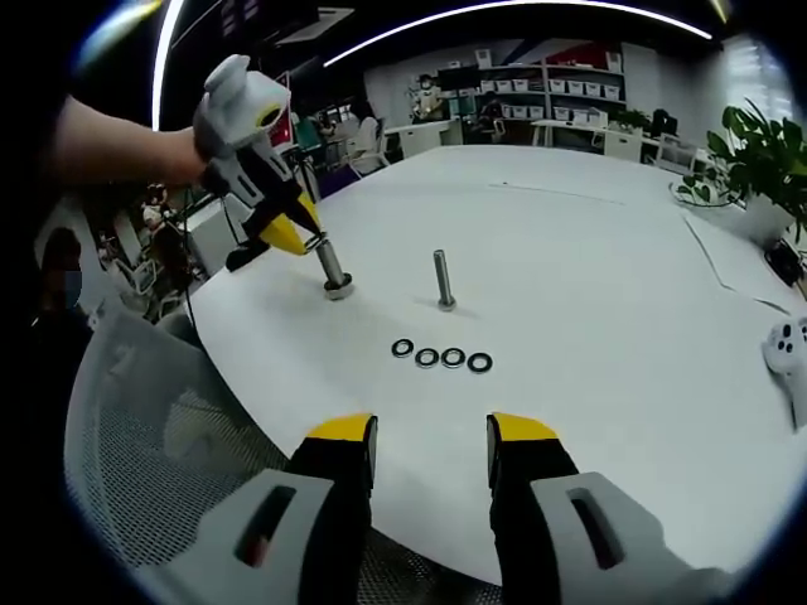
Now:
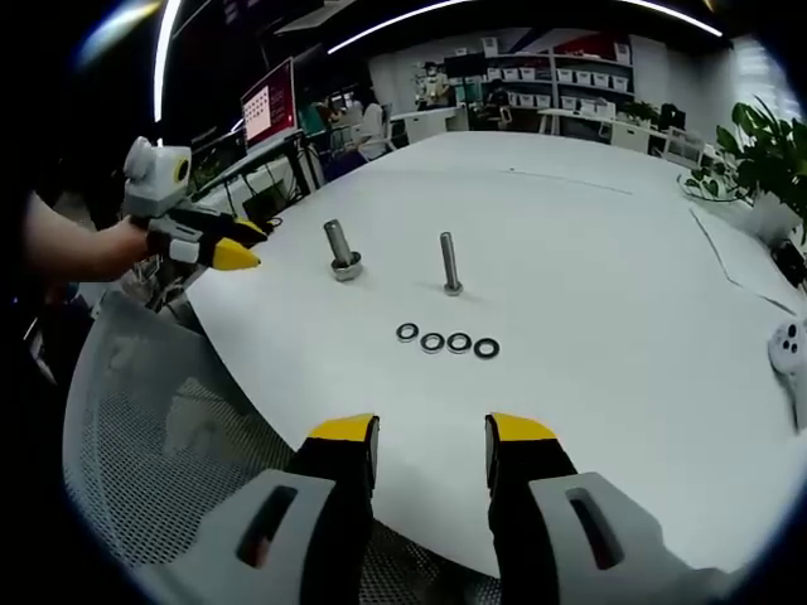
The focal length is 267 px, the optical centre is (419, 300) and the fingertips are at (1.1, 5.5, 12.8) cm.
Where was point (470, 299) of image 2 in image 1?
[464, 314]
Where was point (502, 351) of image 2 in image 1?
[495, 364]
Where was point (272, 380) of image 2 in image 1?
[269, 393]
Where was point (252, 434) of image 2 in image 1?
[249, 445]
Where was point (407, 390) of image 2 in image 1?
[403, 403]
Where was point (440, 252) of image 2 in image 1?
[434, 269]
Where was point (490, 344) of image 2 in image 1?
[483, 359]
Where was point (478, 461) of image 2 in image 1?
[478, 467]
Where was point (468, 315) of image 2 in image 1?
[462, 330]
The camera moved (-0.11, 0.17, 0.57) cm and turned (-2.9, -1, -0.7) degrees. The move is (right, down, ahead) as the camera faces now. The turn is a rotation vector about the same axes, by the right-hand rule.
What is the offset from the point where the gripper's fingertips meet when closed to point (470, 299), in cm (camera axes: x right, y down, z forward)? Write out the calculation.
Same point in image 1: (464, 314)
Lens distortion: small
Without the rotation = (464, 314) rotated by (2.9, 1, 0.7) degrees = (469, 301)
Disparity in y = 301 - 299 = 2 px, too small to triangulate
Depth ≈ 23.6 cm
Right of the camera = (x - centre x) × depth / focal length = (470 - 419) × 23.6 / 267 = 4.5 cm
Down from the camera = (y - centre y) × depth / focal length = (299 - 300) × 23.6 / 267 = -0.1 cm
From the fingertips = (right, down, depth) - fingertips = (4.5, -0.1, 23.6) - (1.1, 5.5, 12.8) = (3.4, -5.6, 10.8) cm
Would the fingertips close on that exact spot? no
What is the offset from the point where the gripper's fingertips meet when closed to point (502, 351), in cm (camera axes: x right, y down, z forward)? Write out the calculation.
Same point in image 1: (495, 364)
Lens distortion: small
Without the rotation = (495, 364) rotated by (2.9, 1, 0.7) degrees = (499, 351)
Disparity in x = 499 - 502 = -3 px, too small to triangulate
Depth ≈ 19.0 cm
Right of the camera ≈ 6.1 cm
Down from the camera ≈ 3.7 cm
From the fingertips = (right, down, depth) - fingertips = (6.1, 3.7, 19.0) - (1.1, 5.5, 12.8) = (5.0, -1.8, 6.2) cm
Would the fingertips close on that exact spot? no
